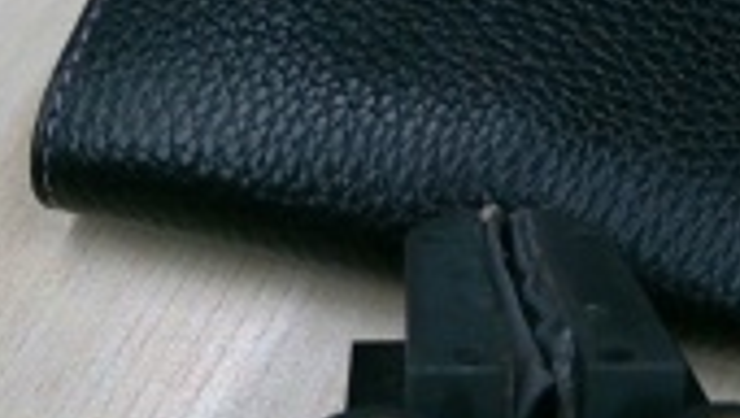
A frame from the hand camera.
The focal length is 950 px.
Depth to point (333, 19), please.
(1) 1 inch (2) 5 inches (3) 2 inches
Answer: 2
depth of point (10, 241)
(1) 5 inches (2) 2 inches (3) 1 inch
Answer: 1
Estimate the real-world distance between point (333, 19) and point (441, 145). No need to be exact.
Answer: 1 inch
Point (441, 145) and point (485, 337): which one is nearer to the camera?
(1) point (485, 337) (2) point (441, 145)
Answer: 1
